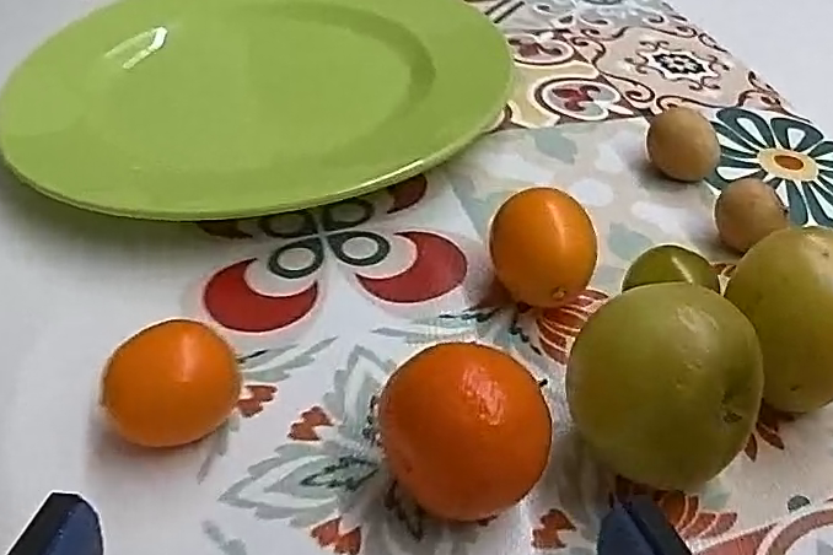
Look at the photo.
The orange at (463, 420) width (centimeters)? Return JSON.
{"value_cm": 3.7}
